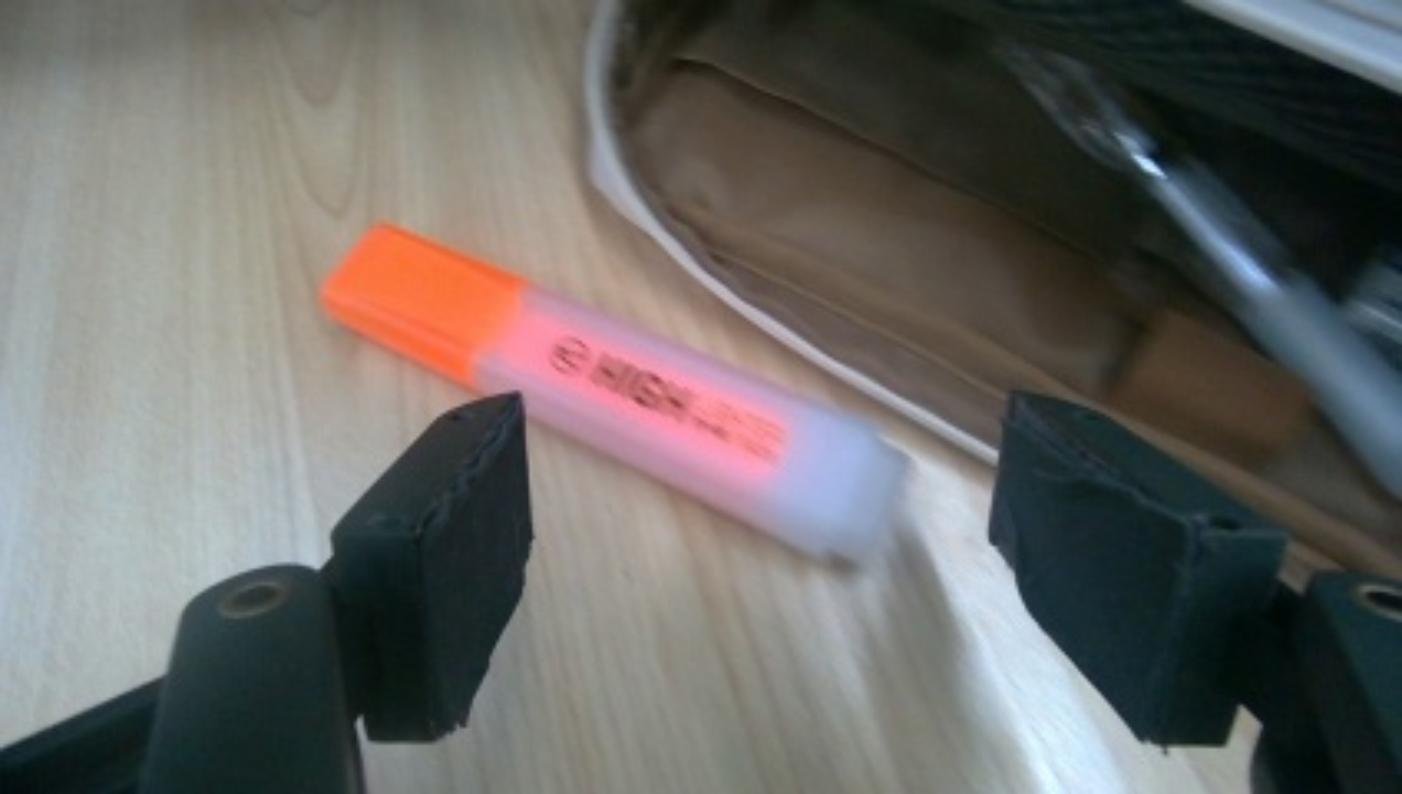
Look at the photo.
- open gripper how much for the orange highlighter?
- Probably around 2.2 cm.
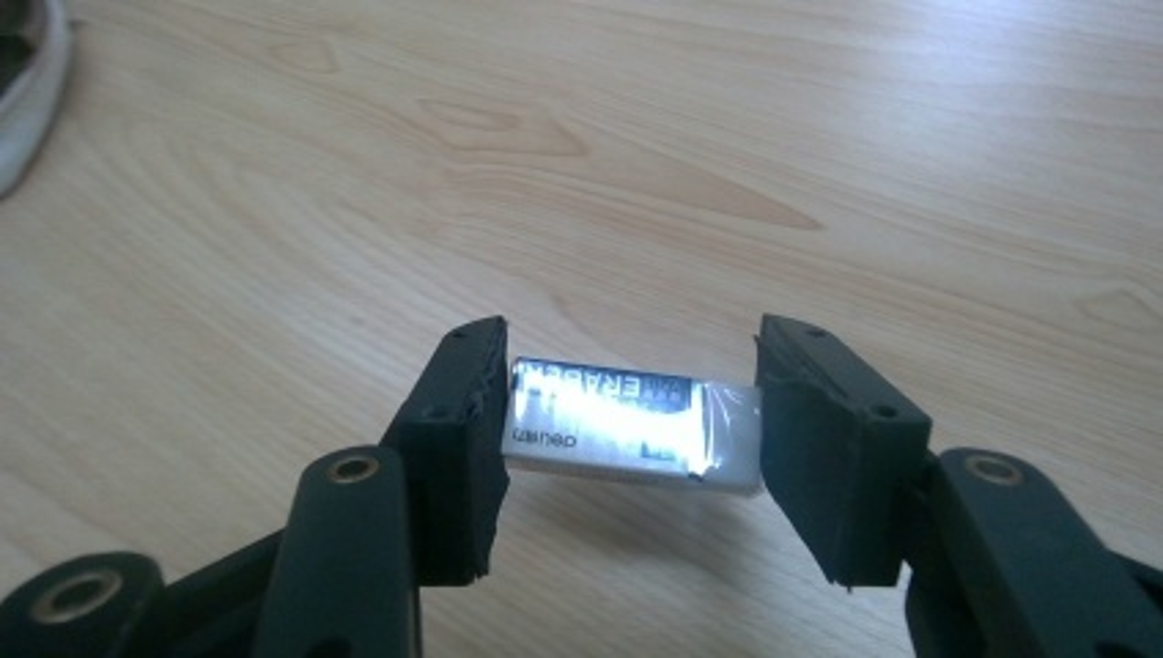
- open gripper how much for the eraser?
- Probably around 1.6 cm.
